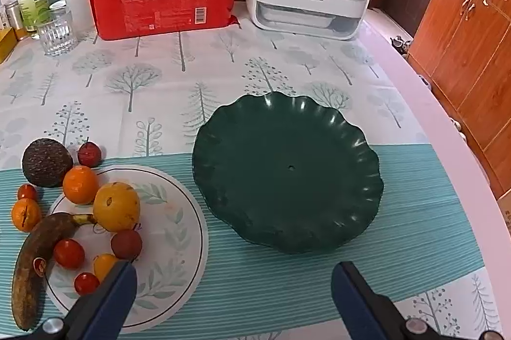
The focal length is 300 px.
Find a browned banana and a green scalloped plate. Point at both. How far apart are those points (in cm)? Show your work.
Browned banana: at (55, 227), depth ≈ 28.4 cm
Green scalloped plate: at (280, 166), depth ≈ 37.2 cm
Difference in the image plane ≈ 26.4 cm
Depth difference = 37.2 − 28.4 = 8.8 cm
Total distance = √(difference in the image plane² + depth difference²) = √(26.4² + 8.8²) = 27.8 cm
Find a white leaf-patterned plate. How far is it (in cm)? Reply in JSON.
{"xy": [174, 232], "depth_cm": 32.3}
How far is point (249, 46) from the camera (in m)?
0.540
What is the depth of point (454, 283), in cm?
30.3
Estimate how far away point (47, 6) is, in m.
0.513
